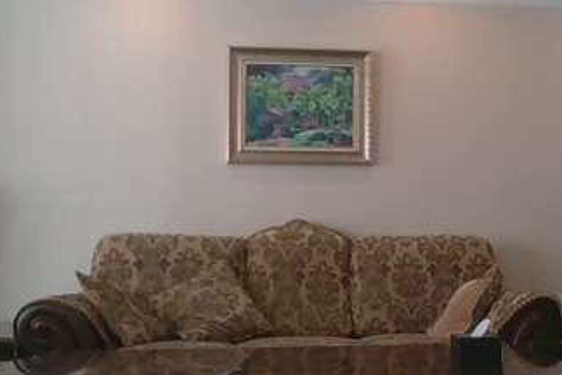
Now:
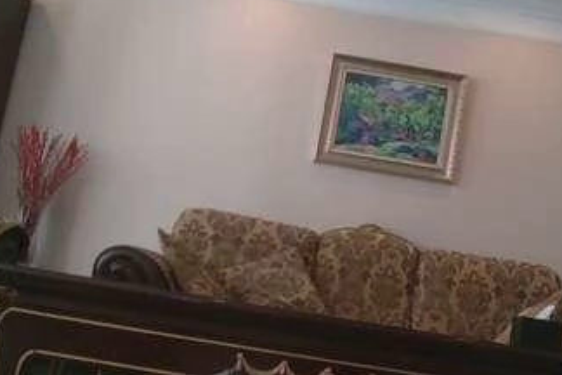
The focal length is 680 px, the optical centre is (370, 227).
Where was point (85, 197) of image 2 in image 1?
out of view
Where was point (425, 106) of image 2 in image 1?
[333, 89]
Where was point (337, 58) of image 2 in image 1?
[234, 51]
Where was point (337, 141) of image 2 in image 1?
[248, 139]
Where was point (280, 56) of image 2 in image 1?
[172, 57]
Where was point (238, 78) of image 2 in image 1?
[132, 88]
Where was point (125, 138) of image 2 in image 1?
[22, 169]
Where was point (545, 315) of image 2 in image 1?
[482, 332]
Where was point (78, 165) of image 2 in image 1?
out of view
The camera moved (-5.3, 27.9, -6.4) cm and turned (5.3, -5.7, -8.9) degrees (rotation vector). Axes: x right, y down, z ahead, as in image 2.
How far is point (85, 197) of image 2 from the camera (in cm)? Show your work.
In image 1: out of view, so can't triangulate
Depth ≈ 373.9 cm
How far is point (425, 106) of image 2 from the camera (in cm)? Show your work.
In image 1: (333, 89)
Lens distortion: small
Corrected for the turn = (333, 89) rotated by (-5.3, 5.7, 8.9) degrees = (417, 154)
Disparity in y = 154 - 106 = 48 px
Pixels from centre = 154 - 227 = -73 px
Depth = (focal length × move down - pixels from centre × move ahead) / disparity = (680 × 27.9 - (-73) × (-6.4)) / 48 = (18972 - 467.2) / 48 = 18504.8 / 48 = 385.5 cm
